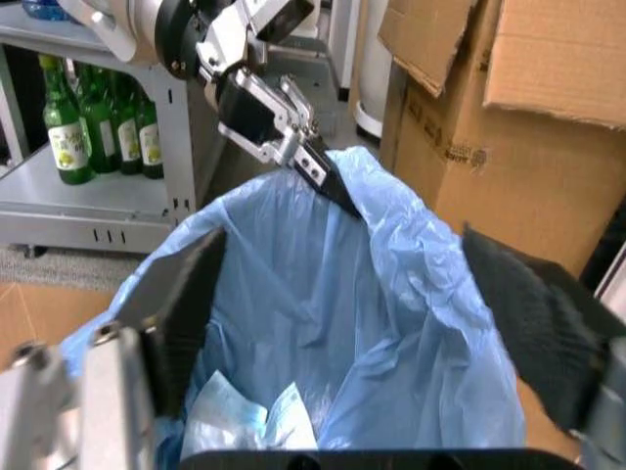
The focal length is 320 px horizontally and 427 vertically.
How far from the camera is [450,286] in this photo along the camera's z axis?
0.18 m

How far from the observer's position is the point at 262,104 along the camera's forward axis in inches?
9.03

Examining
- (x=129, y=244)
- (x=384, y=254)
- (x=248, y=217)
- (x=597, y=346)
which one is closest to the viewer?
(x=597, y=346)

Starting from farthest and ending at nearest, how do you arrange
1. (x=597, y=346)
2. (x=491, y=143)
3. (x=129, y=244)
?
(x=129, y=244), (x=491, y=143), (x=597, y=346)

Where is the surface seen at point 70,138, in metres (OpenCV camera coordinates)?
(-0.549, -0.168, 0.720)

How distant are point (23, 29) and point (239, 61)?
596 millimetres

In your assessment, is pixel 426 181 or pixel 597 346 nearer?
pixel 597 346

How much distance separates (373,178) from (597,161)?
0.57 m

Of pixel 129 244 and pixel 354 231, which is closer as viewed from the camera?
pixel 354 231

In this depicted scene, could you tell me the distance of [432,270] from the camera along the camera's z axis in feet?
0.63

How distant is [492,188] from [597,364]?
23.11 inches

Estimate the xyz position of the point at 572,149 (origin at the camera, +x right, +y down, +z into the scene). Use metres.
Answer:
(0.461, -0.113, 0.543)

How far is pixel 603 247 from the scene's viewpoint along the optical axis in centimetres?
62.3

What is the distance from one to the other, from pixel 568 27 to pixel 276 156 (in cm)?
48.4

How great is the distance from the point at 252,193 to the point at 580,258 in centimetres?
70.8

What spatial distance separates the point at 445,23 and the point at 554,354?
58.0 cm

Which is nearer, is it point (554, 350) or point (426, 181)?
point (554, 350)

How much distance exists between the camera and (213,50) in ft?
0.77

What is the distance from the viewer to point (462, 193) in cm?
58.9

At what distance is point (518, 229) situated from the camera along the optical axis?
0.61 metres

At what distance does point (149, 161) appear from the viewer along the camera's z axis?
78.7 cm

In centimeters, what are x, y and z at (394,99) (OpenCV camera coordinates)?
(23.2, -27.7, 85.2)

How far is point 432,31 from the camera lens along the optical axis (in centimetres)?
58.3
